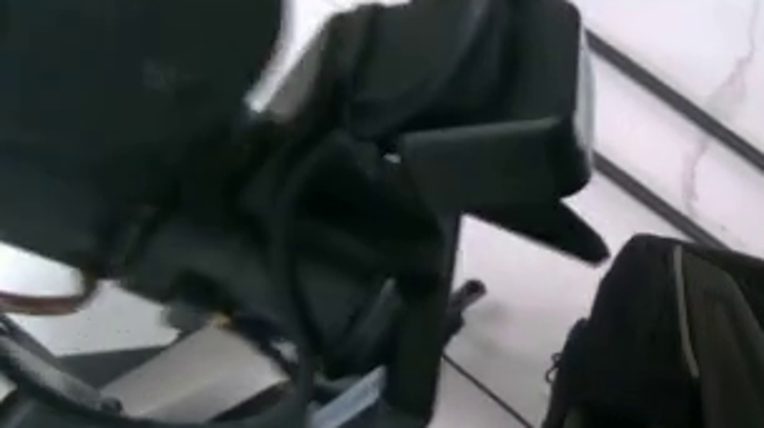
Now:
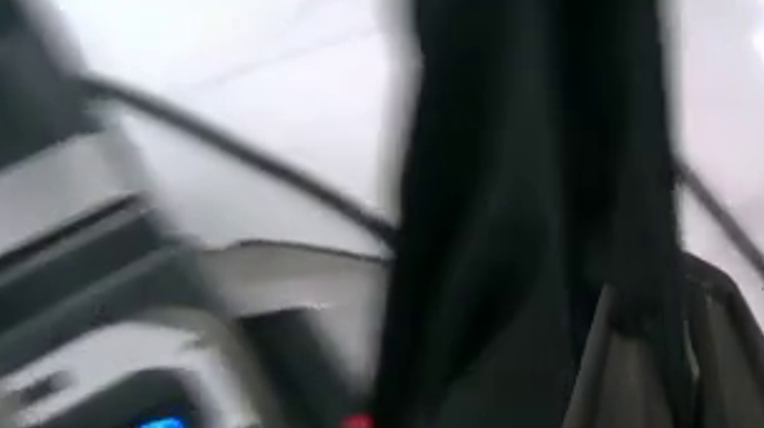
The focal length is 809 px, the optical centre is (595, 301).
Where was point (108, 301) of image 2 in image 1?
out of view
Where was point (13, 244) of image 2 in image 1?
out of view
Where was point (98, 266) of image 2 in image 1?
out of view
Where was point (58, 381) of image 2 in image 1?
out of view
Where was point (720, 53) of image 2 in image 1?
out of view
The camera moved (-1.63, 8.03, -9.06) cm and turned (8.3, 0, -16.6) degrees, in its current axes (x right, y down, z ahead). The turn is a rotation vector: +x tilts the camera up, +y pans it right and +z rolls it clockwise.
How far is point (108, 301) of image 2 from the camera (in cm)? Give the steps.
Match in image 1: out of view, so can't triangulate
Estimated depth ≈ 48.3 cm
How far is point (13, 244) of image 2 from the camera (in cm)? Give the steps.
Match in image 1: out of view, so can't triangulate
Estimated depth ≈ 47.7 cm
